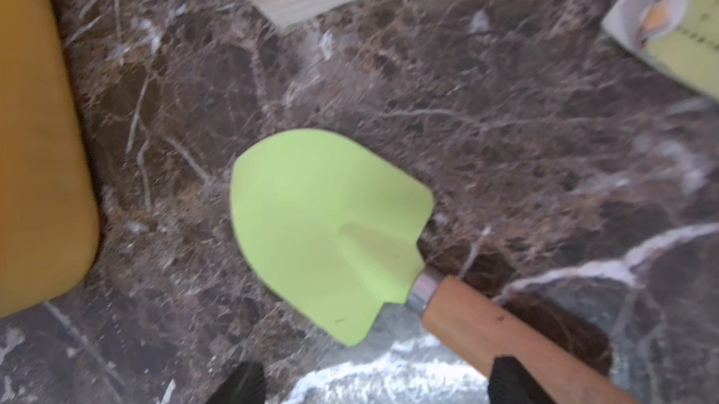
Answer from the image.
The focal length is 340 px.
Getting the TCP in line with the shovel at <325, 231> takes 0.022 m left and 0.002 m up.
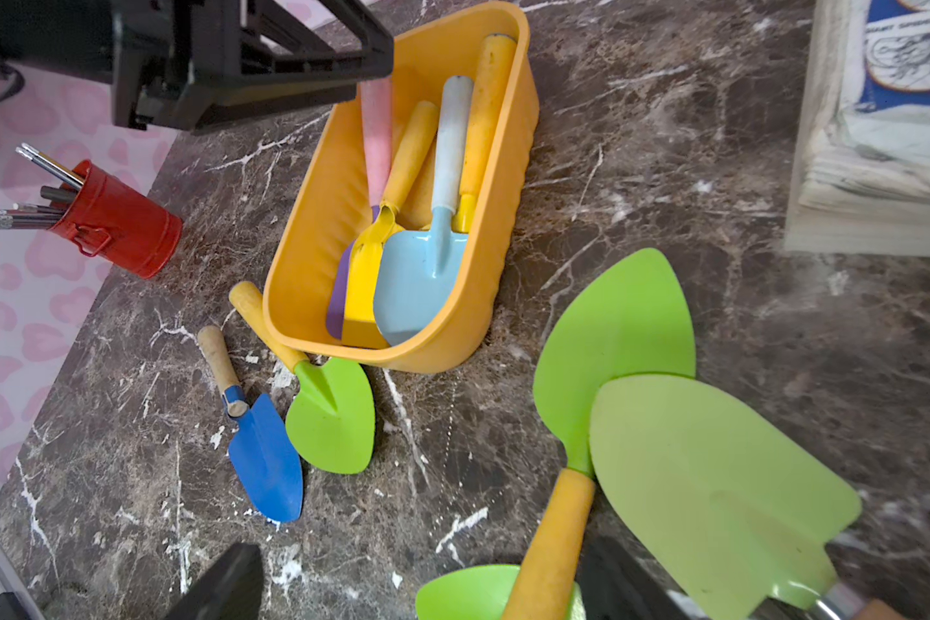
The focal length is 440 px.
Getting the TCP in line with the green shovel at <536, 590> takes 0.052 m right and 0.091 m down.
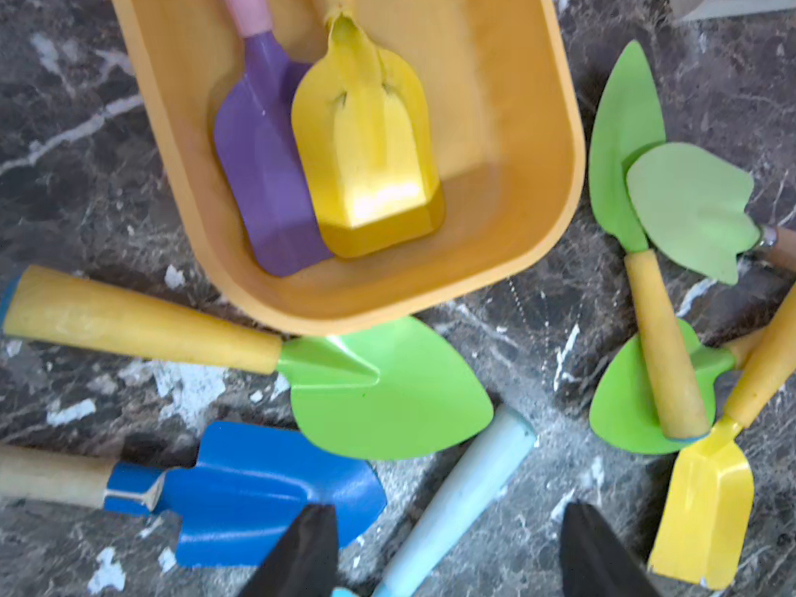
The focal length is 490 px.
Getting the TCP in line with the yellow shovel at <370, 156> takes 0.037 m left and 0.022 m up.
